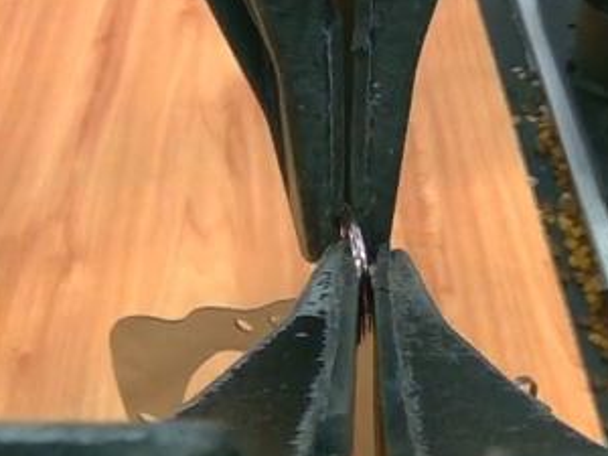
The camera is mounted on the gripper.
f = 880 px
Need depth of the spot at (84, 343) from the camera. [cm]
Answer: 43.9
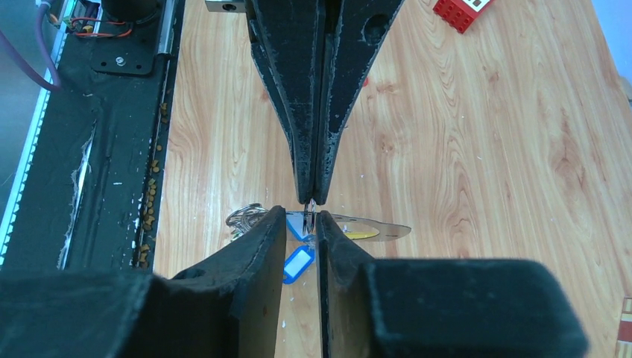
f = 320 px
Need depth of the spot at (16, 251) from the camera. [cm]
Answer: 31.5
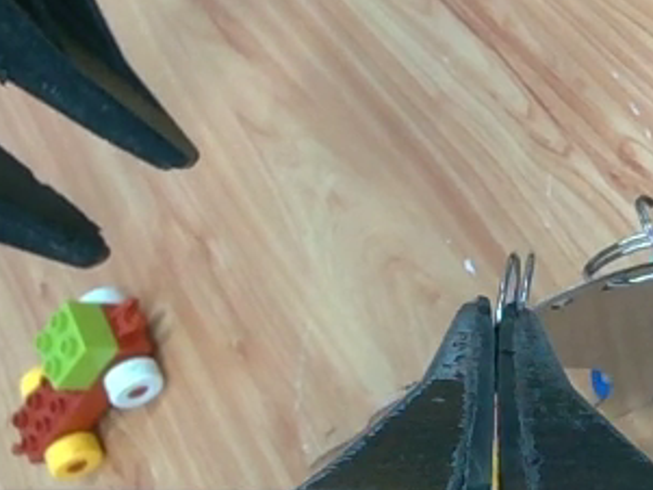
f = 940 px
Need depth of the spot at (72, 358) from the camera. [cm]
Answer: 49.1
